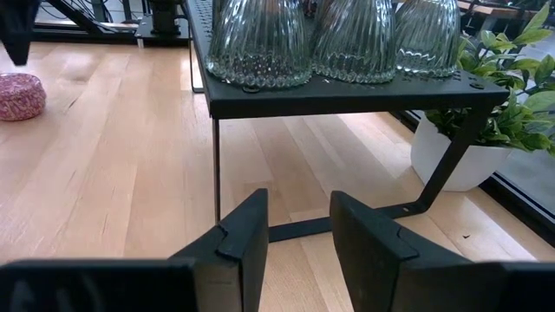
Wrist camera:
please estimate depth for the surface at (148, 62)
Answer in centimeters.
54.2 centimeters
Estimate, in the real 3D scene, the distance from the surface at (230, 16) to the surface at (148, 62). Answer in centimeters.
46.0 centimeters
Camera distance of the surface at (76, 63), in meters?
0.500 meters
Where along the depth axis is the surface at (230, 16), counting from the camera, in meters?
0.153 meters
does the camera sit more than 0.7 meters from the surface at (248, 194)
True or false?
false
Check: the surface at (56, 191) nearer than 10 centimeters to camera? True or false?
false
